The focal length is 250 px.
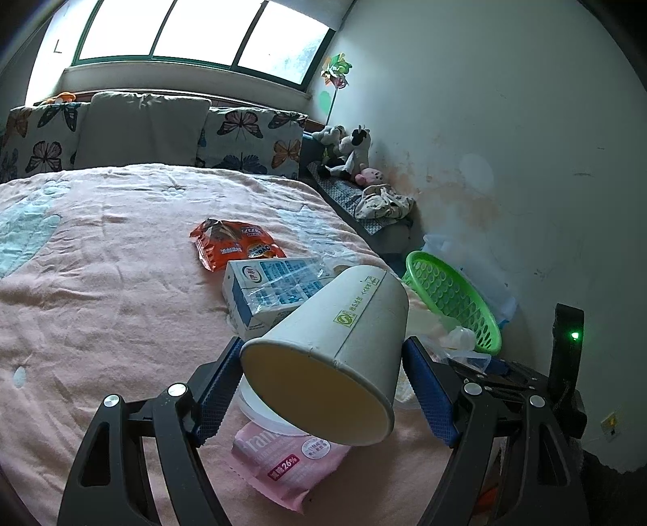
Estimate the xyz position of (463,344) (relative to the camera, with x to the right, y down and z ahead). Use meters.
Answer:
(0.187, 0.093, 0.284)

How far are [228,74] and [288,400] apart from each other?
201.6 cm

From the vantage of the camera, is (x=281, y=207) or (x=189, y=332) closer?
(x=189, y=332)

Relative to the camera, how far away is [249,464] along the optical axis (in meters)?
0.112

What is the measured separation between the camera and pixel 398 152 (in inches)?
47.99

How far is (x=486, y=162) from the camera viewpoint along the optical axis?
0.857m

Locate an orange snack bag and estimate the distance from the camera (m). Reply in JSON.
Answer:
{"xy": [233, 243], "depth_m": 0.264}

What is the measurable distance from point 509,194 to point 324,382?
1.145m

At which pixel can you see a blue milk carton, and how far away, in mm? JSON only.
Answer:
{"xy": [267, 291], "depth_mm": 203}

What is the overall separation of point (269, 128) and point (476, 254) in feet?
3.714

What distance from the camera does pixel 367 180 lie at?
4.076 feet

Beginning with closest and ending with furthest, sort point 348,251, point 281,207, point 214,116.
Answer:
point 348,251 < point 281,207 < point 214,116

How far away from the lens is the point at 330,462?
12.2cm

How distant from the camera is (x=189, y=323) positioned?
19.1cm

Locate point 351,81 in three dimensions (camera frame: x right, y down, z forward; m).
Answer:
(0.203, -1.362, 1.350)

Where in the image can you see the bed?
(101, 283)

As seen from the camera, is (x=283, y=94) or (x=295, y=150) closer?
(x=295, y=150)

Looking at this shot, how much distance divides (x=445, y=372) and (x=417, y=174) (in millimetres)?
1292

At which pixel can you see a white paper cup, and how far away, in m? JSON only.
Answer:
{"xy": [336, 348], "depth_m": 0.076}

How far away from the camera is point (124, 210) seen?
0.843ft

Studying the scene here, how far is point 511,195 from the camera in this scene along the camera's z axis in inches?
31.34

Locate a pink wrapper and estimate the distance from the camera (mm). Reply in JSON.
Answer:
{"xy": [283, 465], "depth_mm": 113}
